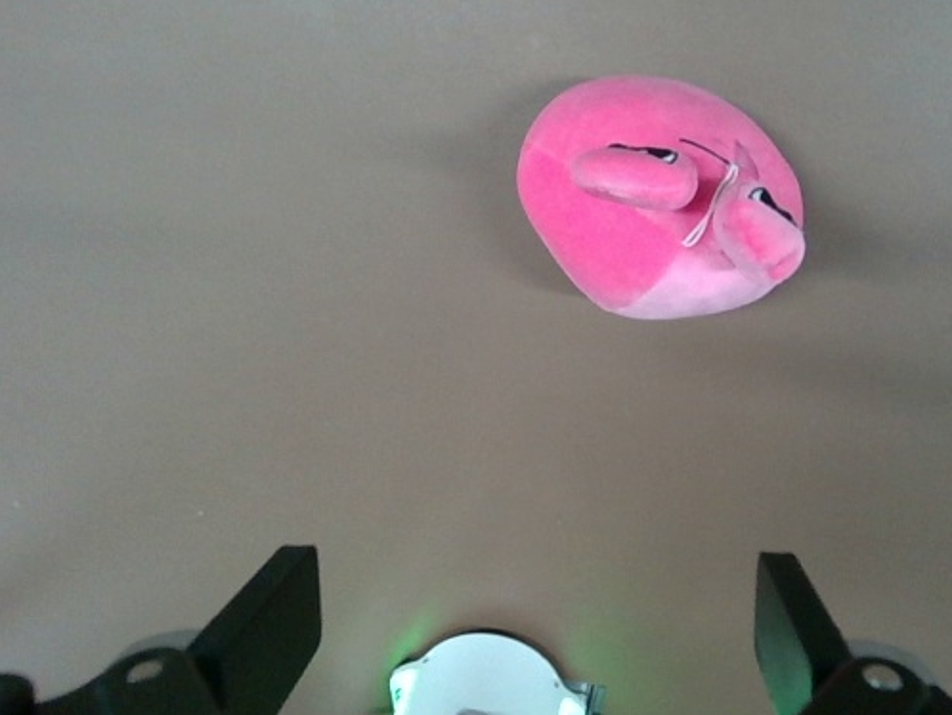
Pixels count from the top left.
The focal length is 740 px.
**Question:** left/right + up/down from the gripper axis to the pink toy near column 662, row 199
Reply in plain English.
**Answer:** It's 1.9 inches right and 4.0 inches up in the gripper's frame.

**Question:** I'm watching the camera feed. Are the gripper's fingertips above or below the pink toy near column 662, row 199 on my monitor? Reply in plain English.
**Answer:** The gripper's fingertips appear below the pink toy near column 662, row 199 in the image.

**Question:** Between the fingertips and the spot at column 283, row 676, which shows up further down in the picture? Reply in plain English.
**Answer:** The spot at column 283, row 676 is further down in the picture.

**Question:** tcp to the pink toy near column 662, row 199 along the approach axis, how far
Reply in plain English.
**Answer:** Estimated 7.9 inches.

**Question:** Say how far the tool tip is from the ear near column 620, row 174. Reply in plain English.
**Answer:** Around 9.3 inches, I'd say.

